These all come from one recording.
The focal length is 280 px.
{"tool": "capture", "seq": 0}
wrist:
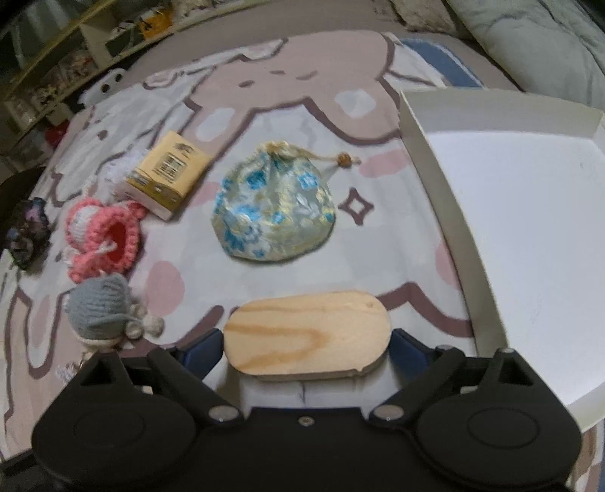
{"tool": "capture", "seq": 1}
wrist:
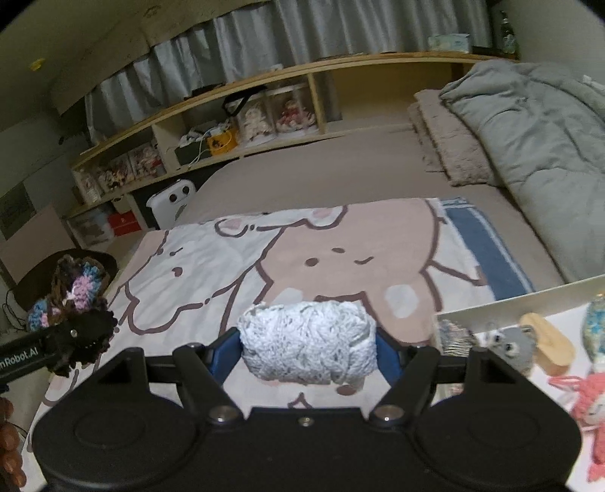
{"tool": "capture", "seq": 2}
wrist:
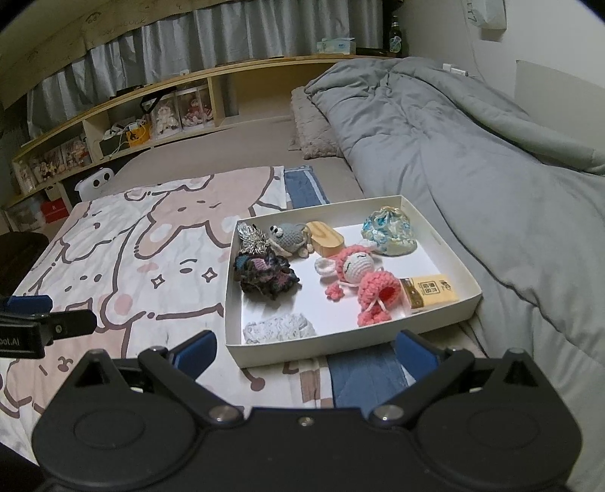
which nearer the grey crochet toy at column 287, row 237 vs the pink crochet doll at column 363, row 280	The pink crochet doll.
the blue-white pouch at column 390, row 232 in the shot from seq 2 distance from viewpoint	44.0 cm.
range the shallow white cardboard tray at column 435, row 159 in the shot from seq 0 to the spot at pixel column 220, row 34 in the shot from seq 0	72.8 cm.
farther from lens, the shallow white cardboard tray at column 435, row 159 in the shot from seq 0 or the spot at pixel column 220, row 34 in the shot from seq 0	The spot at pixel column 220, row 34 in the shot from seq 0.
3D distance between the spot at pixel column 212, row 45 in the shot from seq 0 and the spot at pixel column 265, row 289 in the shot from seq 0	64.7 cm.
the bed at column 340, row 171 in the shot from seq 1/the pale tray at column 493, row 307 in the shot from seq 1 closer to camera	The pale tray.
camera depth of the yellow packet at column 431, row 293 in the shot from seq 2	33.8 cm.
